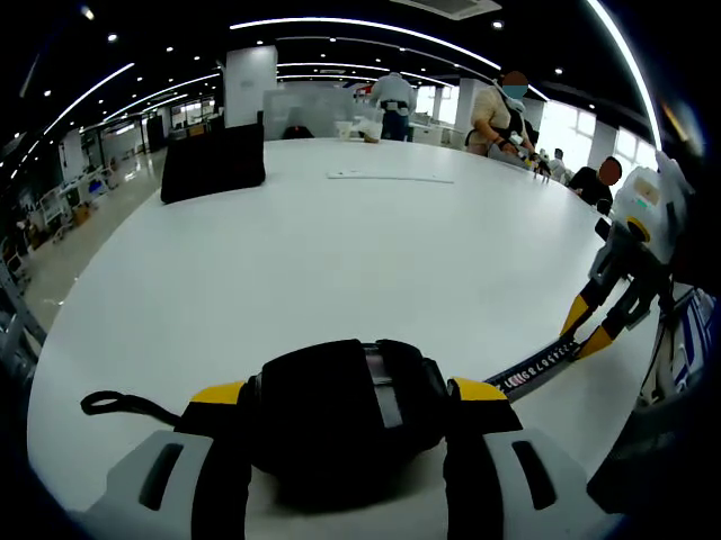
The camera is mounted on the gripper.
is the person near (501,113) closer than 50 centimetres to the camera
No.
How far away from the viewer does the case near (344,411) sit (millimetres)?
59 millimetres.
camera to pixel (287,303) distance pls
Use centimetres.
20.3 centimetres.
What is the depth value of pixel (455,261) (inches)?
10.6 inches.
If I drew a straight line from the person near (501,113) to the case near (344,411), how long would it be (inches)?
65.2 inches.
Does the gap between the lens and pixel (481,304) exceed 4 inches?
Yes.
